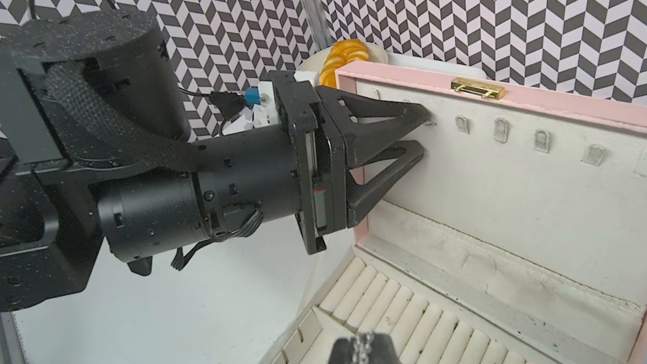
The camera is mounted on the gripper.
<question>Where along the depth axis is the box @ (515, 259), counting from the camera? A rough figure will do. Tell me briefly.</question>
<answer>Around 0.27 meters.</answer>
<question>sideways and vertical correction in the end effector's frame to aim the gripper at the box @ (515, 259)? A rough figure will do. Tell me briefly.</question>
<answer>Go 0.13 meters right and 0.11 meters down.</answer>
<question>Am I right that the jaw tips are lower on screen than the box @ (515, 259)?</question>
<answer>Yes.</answer>
